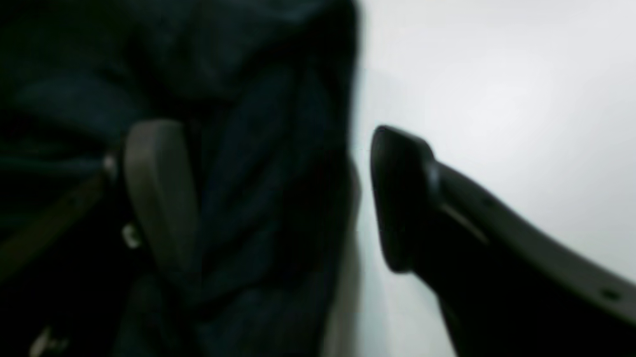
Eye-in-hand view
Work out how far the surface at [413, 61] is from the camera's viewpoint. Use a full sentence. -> The surface at [413, 61] is at a depth of 128 millimetres.
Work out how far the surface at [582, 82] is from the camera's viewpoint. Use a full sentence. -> The surface at [582, 82] is at a depth of 135 millimetres.
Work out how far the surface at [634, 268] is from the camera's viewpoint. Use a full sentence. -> The surface at [634, 268] is at a depth of 134 millimetres.
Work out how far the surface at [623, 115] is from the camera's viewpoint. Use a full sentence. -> The surface at [623, 115] is at a depth of 136 millimetres.
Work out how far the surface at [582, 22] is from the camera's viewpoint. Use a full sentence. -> The surface at [582, 22] is at a depth of 137 millimetres.
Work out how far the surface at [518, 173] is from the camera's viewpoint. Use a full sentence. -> The surface at [518, 173] is at a depth of 130 millimetres.
